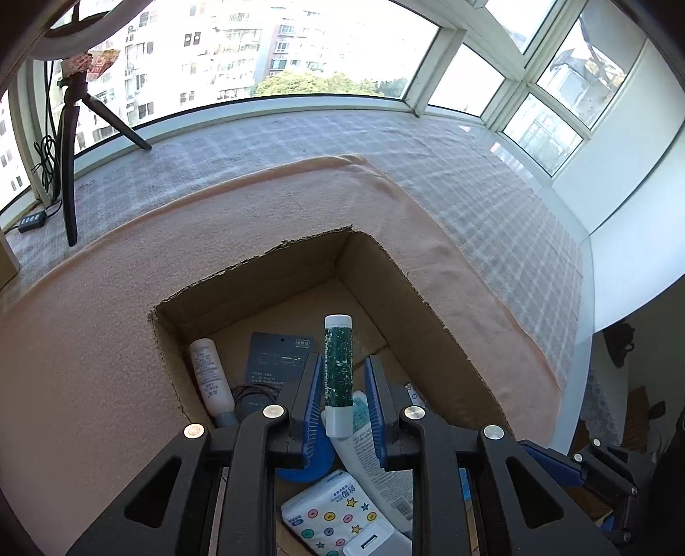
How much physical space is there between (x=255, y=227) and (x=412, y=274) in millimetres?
176

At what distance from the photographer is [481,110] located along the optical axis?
3.080ft

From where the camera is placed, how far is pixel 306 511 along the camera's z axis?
11.8 cm

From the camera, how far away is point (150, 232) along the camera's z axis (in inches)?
8.44

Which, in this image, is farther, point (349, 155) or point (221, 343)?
point (349, 155)

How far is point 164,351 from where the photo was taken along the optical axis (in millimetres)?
121

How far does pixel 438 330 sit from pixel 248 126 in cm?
42.7

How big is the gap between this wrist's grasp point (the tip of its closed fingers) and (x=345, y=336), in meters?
0.017

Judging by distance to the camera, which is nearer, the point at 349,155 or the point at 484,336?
the point at 484,336

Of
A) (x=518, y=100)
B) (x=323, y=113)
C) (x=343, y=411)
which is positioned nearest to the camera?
(x=343, y=411)

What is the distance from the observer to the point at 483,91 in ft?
2.610

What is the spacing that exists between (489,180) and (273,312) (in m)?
0.612

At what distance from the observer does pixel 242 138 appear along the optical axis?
1.118 feet

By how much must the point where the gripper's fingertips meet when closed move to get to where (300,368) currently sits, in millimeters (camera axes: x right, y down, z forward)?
(-31, 21, 55)

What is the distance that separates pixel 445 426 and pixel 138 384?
0.693 ft

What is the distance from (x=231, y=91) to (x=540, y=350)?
66.4cm

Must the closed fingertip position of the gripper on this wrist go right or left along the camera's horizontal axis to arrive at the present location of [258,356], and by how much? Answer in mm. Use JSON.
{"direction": "left", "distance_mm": 63}

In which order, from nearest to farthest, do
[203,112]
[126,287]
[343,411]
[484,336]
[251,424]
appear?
[251,424] < [343,411] < [126,287] < [484,336] < [203,112]

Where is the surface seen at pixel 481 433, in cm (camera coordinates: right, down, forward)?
(4.3, 4.5, 6.6)

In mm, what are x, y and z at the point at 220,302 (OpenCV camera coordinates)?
(-86, 8, 170)

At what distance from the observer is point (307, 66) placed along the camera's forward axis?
1.266 feet

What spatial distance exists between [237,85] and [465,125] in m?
0.878

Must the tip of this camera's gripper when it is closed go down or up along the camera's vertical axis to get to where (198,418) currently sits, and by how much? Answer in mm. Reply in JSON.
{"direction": "down", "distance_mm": 37}

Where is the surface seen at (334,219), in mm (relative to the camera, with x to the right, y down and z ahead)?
(-11, -83, 295)

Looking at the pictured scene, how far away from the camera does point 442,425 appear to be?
0.070 metres

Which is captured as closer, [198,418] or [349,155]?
[198,418]

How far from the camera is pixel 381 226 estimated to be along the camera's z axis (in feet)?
1.020
